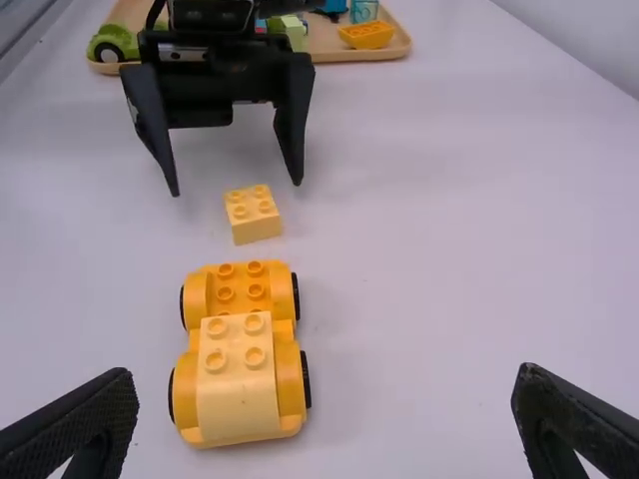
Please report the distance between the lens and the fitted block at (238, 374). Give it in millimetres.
The depth is 161 mm.
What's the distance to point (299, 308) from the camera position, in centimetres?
About 21.6 cm.
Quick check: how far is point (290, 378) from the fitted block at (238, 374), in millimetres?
Roughly 22 mm in a straight line.
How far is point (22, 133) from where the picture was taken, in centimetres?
The depth is 34.9 cm.
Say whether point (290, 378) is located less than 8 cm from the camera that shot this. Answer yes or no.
No
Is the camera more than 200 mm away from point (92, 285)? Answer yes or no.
Yes
